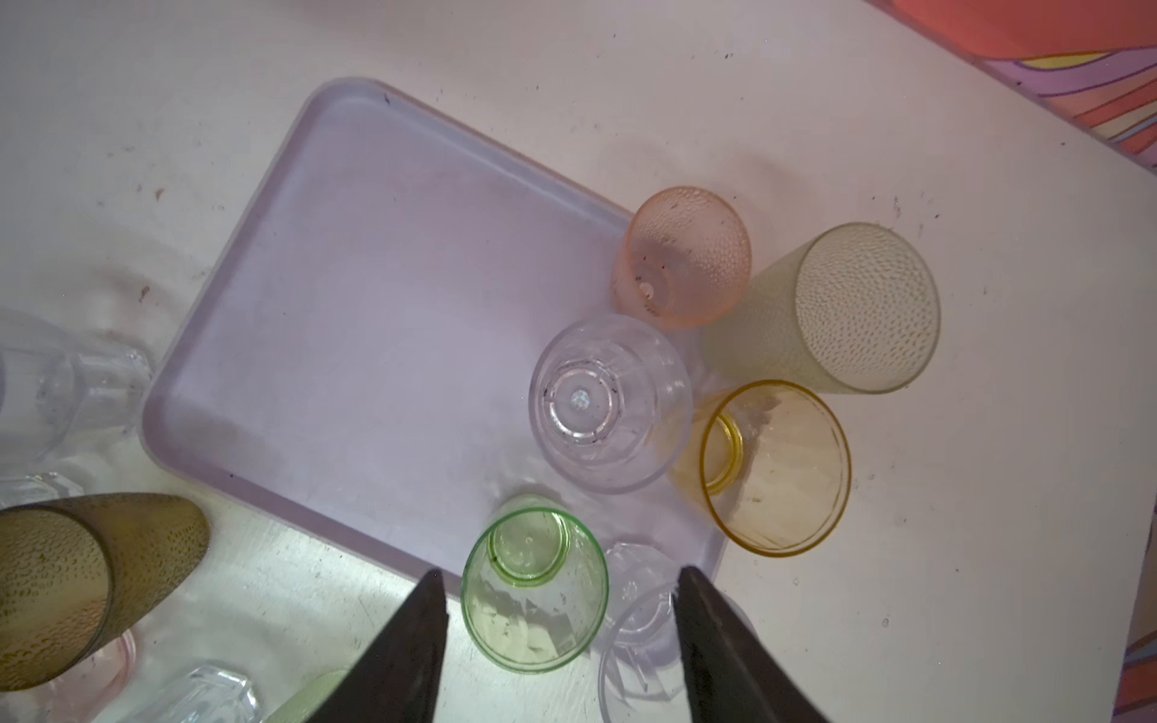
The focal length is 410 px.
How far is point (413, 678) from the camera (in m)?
0.072
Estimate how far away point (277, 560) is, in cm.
26.1
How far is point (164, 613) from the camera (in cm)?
25.1
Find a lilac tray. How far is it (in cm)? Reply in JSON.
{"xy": [416, 254], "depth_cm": 28.5}
